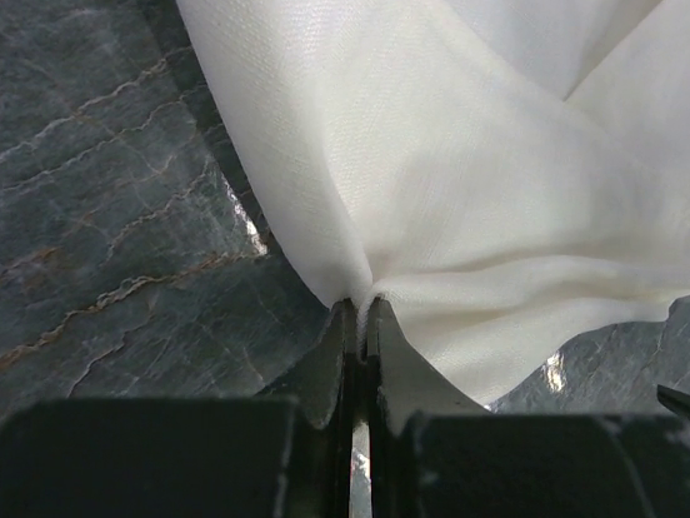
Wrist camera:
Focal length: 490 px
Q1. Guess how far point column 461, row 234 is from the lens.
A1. 16.8 centimeters.

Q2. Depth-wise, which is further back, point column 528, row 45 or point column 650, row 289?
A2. Point column 650, row 289.

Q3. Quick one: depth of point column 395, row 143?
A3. 15.2 centimeters.

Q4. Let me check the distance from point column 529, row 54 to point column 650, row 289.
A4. 12.8 centimeters.

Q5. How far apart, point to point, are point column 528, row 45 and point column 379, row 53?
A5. 6.6 centimeters.

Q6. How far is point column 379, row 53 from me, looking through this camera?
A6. 14.3 centimeters.

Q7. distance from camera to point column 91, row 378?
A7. 12.6 centimeters.

